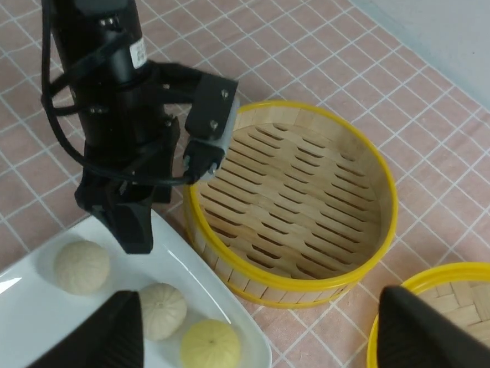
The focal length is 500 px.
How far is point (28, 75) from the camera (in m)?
0.634
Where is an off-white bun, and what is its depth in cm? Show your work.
Location: (81, 266)
Edges: (53, 267), (109, 267)
Apparent size = 109 − 53 = 56 px
Real size ≈ 5.1 cm
Depth = focal length × real size / apparent size = 500 × 5.1 / 56 = 45.5 cm
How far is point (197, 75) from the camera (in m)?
0.374
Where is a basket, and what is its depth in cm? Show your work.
Location: (292, 212)
Edges: (236, 294), (350, 124)
Apparent size = √((350 − 236)² + (294 − 124)²) = 205 px
Real size ≈ 23.5 cm
Depth = focal length × real size / apparent size = 500 × 23.5 / 205 = 57.3 cm
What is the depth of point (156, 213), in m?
0.532
